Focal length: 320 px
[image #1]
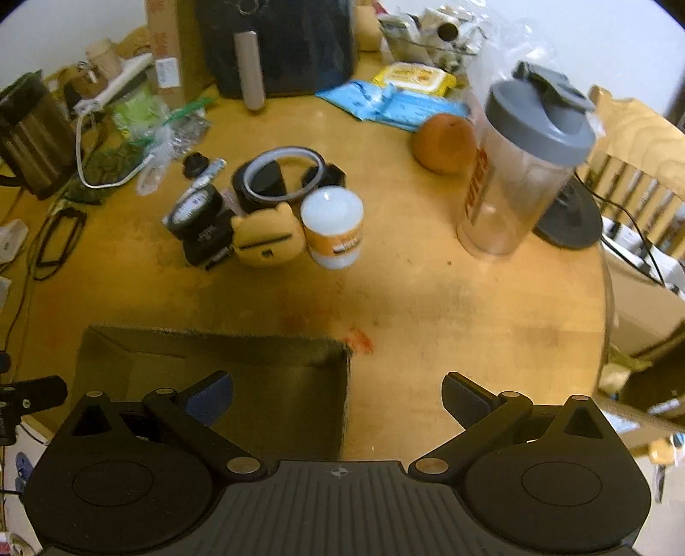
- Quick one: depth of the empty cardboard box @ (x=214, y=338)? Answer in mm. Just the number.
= 223
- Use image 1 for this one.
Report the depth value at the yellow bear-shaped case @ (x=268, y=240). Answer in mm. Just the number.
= 287
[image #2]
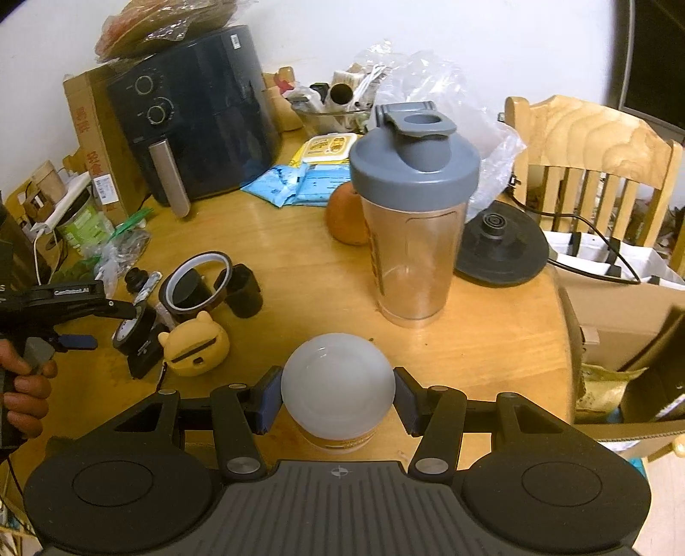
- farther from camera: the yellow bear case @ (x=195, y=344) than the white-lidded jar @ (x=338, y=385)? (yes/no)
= Yes.
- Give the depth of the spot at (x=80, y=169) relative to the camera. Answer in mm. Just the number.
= 652
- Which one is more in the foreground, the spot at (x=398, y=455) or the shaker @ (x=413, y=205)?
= shaker @ (x=413, y=205)
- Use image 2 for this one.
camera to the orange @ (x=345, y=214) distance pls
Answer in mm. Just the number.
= 358
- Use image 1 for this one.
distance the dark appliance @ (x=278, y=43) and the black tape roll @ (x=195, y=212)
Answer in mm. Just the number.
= 304
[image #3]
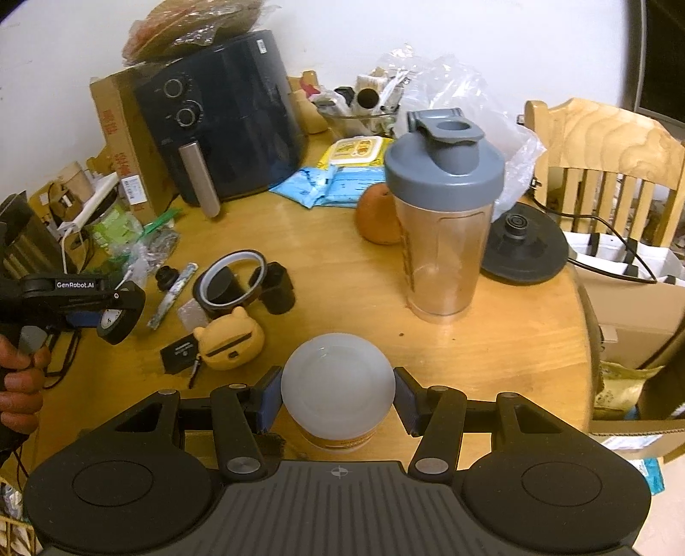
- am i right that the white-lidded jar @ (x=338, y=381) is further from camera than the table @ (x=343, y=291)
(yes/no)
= No.
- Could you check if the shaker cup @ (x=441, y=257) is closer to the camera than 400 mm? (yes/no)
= Yes.
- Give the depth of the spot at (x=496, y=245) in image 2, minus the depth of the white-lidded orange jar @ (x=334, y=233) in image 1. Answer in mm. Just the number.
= 68
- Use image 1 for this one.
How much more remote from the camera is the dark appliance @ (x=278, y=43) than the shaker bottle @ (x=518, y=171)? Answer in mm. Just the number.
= 167
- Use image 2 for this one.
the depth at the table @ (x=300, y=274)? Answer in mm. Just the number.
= 380
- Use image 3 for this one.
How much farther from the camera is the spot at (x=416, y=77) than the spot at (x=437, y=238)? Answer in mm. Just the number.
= 122
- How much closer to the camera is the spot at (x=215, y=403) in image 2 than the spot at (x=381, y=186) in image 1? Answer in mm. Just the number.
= 281
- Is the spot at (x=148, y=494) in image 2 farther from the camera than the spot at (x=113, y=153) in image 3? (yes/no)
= No.
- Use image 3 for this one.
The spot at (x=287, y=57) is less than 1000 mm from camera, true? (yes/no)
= Yes.
